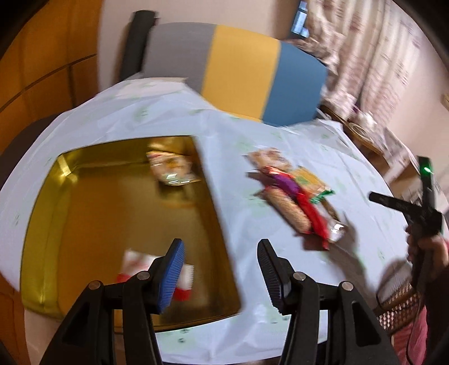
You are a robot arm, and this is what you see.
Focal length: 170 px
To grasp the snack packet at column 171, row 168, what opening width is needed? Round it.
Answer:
That'd be about 6 centimeters.
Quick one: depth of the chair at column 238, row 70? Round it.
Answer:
About 76 centimeters from the camera.
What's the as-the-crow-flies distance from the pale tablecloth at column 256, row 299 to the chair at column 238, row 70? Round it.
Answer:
About 101 centimeters apart.
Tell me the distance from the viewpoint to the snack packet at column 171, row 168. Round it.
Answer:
I'd estimate 25 centimeters.
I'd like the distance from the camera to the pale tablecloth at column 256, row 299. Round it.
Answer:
19 centimeters, roughly.
